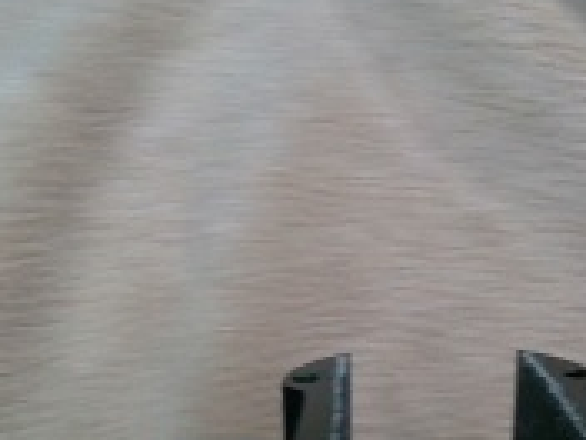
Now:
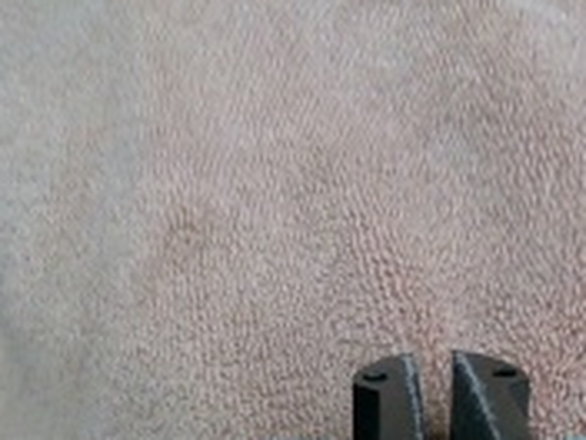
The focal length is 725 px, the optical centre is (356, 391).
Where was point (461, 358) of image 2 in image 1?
on the gripper
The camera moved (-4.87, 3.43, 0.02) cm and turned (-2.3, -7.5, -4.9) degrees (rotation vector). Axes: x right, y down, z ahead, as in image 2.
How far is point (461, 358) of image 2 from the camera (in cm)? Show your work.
Match in image 1: it moves with the camera, so can't triangulate
Depth ≈ 11.3 cm
